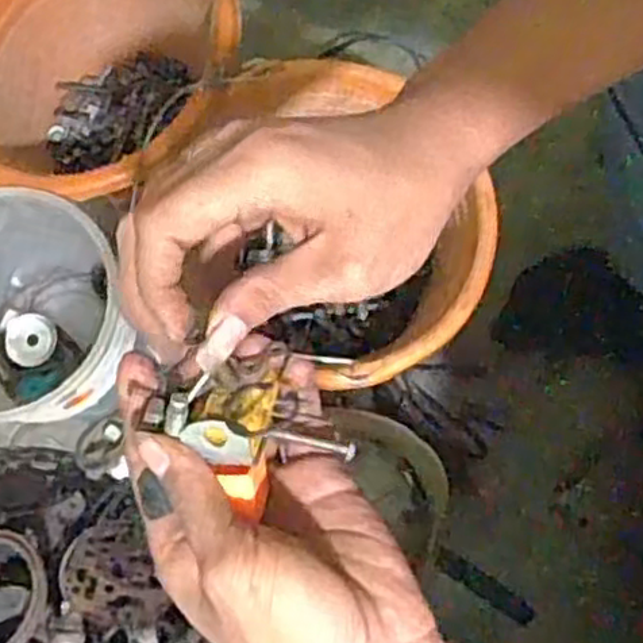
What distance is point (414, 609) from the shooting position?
0.324 m

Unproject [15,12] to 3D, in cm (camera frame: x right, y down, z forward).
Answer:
(-25.7, -25.9, 69.1)

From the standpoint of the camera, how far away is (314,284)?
1.024ft

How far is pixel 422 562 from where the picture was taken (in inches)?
28.28

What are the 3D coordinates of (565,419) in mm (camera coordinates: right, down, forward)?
(200, 79, 719)

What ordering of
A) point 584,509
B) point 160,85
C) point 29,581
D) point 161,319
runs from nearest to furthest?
1. point 161,319
2. point 29,581
3. point 584,509
4. point 160,85

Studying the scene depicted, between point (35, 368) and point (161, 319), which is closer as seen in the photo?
point (161, 319)

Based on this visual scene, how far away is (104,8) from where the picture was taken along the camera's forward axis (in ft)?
2.405

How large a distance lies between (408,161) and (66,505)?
48.5 cm

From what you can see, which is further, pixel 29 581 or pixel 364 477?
pixel 364 477

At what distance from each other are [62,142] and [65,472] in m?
0.302

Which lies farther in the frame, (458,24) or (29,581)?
(458,24)

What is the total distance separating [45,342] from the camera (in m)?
0.739

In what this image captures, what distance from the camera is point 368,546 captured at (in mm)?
334

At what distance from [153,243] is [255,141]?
5.1 centimetres

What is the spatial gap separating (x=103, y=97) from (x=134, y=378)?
1.713 feet

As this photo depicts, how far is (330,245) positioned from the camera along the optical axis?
311 millimetres

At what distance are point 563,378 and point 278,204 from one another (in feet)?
1.608

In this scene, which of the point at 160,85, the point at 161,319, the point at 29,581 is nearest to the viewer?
the point at 161,319

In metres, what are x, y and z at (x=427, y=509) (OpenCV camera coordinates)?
(0.088, 0.155, 0.726)

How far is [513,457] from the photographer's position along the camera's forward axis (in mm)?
721

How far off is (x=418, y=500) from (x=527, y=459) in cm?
9.6

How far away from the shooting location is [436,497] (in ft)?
2.382
